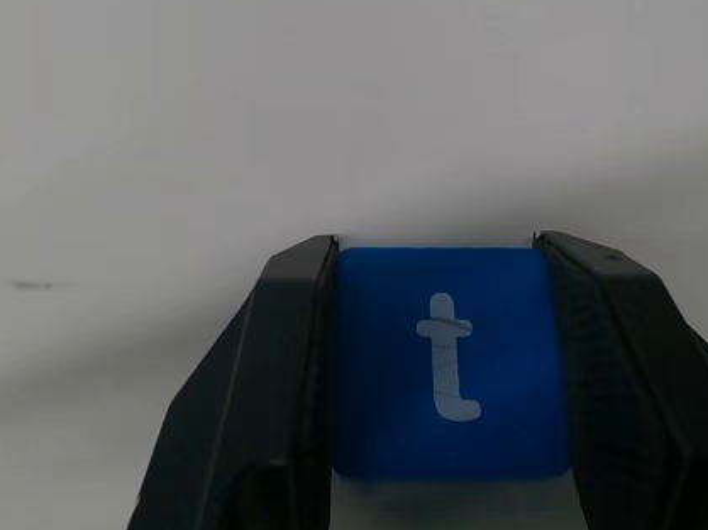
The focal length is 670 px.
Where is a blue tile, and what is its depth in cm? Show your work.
Location: (451, 393)
Edge pixels: (451, 249), (451, 480)
Apparent size = 480 - 249 = 231 px
Real size: about 2.9 cm
Depth = focal length * real size / apparent size = 670 * 2.9 / 231 = 8.4 cm
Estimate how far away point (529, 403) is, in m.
0.085
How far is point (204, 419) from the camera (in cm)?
6.2
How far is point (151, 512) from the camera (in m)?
0.056
